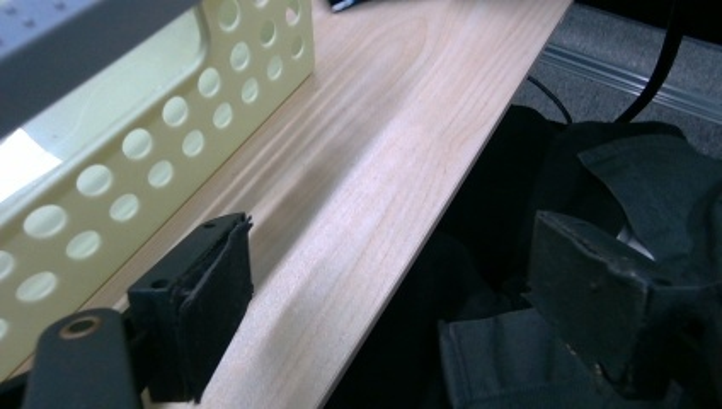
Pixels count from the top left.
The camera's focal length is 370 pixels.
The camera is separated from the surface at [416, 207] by 140 mm.
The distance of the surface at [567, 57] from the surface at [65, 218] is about 1370 mm.
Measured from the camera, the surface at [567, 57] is 1157 mm away.
